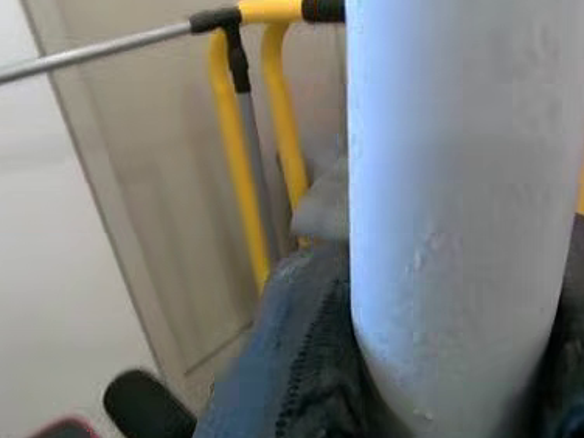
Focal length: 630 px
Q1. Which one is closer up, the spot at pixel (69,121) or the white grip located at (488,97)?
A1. the white grip located at (488,97)

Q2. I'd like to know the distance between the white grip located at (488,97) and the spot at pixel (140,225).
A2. roughly 1081 mm

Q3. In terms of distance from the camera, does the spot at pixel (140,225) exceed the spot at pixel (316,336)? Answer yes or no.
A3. yes

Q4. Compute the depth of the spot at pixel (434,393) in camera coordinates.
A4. roughly 65 mm

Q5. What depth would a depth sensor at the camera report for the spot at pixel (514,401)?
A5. roughly 66 mm

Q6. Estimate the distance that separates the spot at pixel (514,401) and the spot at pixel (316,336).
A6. roughly 22 mm

